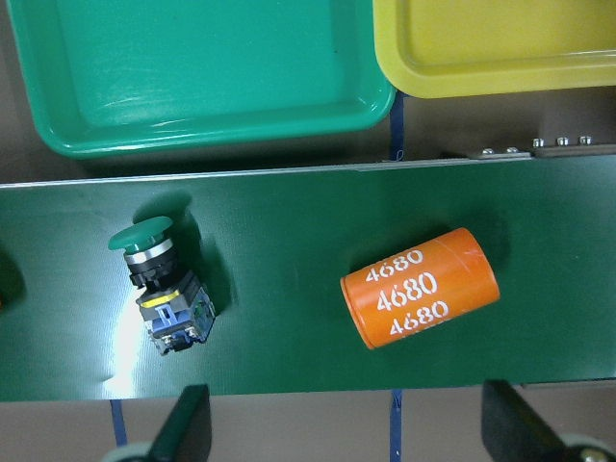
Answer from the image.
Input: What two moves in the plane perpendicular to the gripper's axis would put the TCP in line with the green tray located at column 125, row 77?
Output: 5.7 inches to the left, 5.9 inches up
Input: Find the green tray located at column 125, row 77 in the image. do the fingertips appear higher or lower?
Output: lower
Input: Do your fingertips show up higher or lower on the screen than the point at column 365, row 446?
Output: higher
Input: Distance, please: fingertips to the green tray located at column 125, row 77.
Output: 10.8 inches
